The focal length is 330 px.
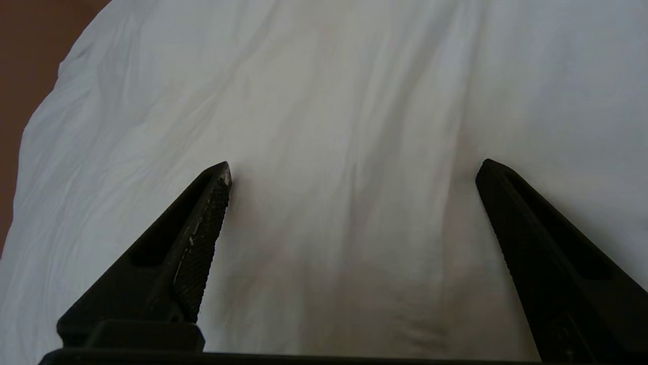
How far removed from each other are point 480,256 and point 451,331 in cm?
2.8

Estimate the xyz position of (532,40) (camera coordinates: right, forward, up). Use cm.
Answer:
(7.9, 12.3, 5.5)

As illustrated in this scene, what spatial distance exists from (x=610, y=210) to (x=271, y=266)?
12.3 cm

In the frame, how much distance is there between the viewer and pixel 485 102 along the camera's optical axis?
12.4cm

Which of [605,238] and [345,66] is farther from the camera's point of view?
[345,66]

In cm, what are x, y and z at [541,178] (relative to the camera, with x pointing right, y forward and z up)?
(7.3, 11.0, 0.3)

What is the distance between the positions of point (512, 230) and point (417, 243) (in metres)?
0.037

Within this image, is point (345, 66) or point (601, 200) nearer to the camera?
point (601, 200)

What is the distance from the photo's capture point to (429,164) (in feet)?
0.420

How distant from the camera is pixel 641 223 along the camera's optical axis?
0.317ft

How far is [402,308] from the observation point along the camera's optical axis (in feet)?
0.400

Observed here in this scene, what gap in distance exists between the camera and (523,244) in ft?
0.294

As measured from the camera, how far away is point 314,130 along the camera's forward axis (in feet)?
0.519

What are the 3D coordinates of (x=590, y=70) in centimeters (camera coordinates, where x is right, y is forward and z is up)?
(9.1, 11.1, 4.0)

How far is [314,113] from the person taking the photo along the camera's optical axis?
0.529 ft

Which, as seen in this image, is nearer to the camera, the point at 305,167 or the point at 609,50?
the point at 609,50

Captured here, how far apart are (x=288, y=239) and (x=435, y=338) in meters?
0.070

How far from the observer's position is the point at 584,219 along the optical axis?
10.3cm

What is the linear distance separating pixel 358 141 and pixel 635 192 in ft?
0.312

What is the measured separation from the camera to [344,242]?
138 millimetres
